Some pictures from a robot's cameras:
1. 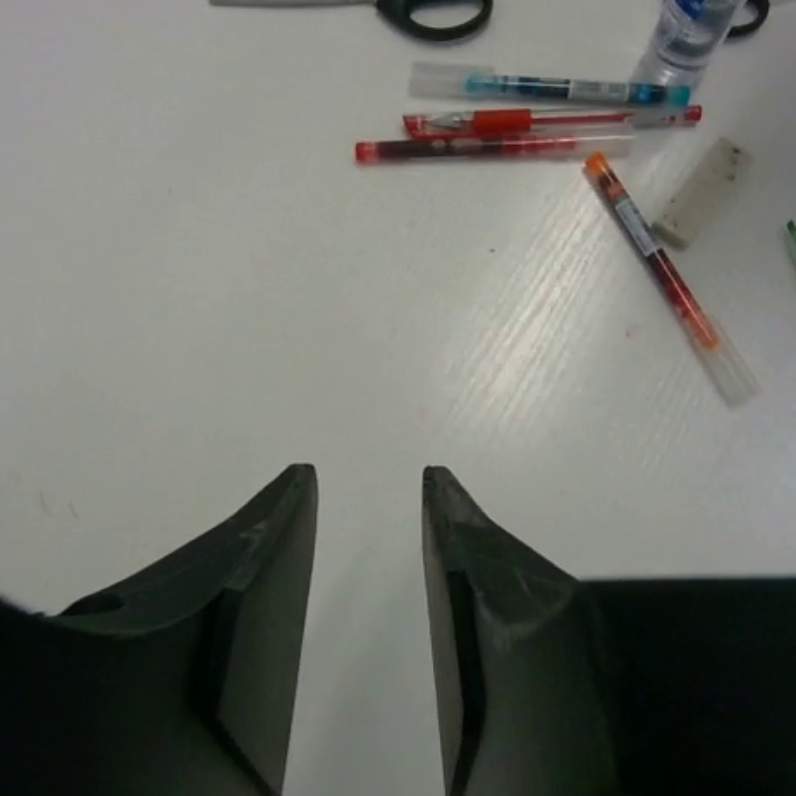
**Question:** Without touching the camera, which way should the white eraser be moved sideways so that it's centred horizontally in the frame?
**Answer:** left

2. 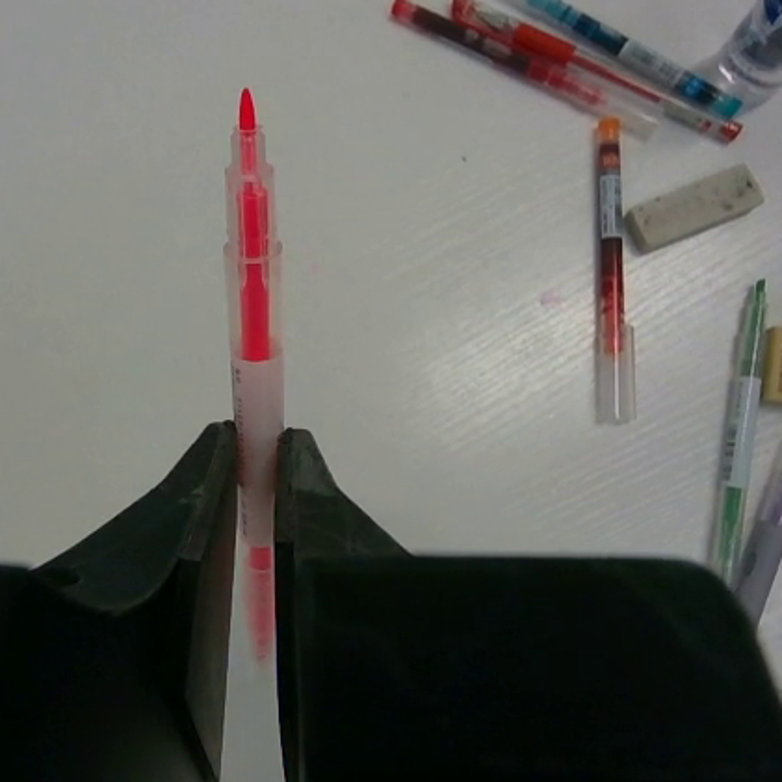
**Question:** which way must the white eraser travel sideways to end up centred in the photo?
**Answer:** left

